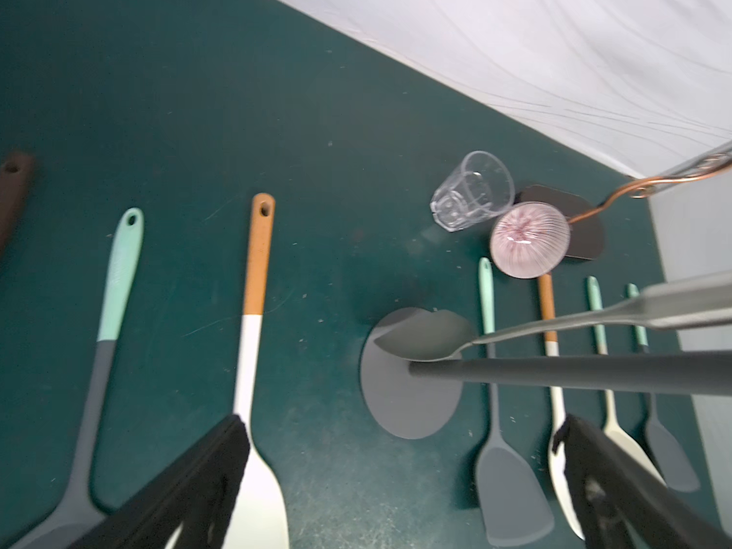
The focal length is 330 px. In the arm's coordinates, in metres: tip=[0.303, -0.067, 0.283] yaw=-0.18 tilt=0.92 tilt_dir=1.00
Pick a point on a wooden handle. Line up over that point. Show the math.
Wooden handle: at (262, 210)
Where the gripper would land: (280, 396)
Gap right in the image ≈ -0.043 m
Gap up in the image ≈ 0.179 m
Image right, in the arm's axes = (cos(yaw), sin(yaw)) = (cos(-0.18), sin(-0.18)) = (0.984, -0.179)
Image up, in the arm's axes = (-sin(yaw), cos(yaw)) = (0.179, 0.984)
Move = gap right × image right + gap up × image up = -0.043 × (0.984, -0.179) + 0.179 × (0.179, 0.984) = (-0.010, 0.184) m
Goal = tip + move = (0.303, -0.067) + (-0.010, 0.184) = (0.293, 0.117) m
Length of the move = √((-0.010)² + 0.184²) = 0.184 m
Lined up to begin with (within 0.02 m)? 0.184 ≥ 0.02, so no
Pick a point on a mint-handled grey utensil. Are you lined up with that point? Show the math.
Mint-handled grey utensil: at (74, 517)
Where the gripper would land: (280, 396)
Gap right in the image ≈ -0.136 m
Gap up in the image ≈ -0.075 m
Image right, in the arm's axes = (cos(yaw), sin(yaw)) = (cos(-0.18), sin(-0.18)) = (0.984, -0.179)
Image up, in the arm's axes = (-sin(yaw), cos(yaw)) = (0.179, 0.984)
Move = gap right × image right + gap up × image up = -0.136 × (0.984, -0.179) + (-0.075) × (0.179, 0.984) = (-0.147, -0.049) m
Goal = tip + move = (0.303, -0.067) + (-0.147, -0.049) = (0.156, -0.116) m
Length of the move = √((-0.147)² + (-0.049)²) = 0.155 m
Lined up (within 0.02 m)? 0.155 ≥ 0.02, so no
